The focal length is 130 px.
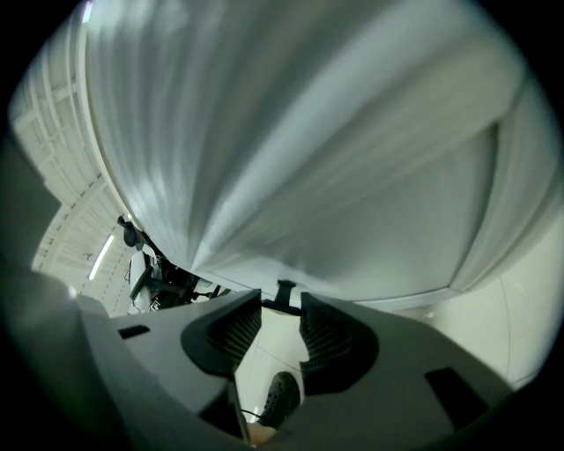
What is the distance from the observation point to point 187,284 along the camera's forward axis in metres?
0.805

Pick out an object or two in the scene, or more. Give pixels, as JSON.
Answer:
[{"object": "little black knob", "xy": [284, 294]}]
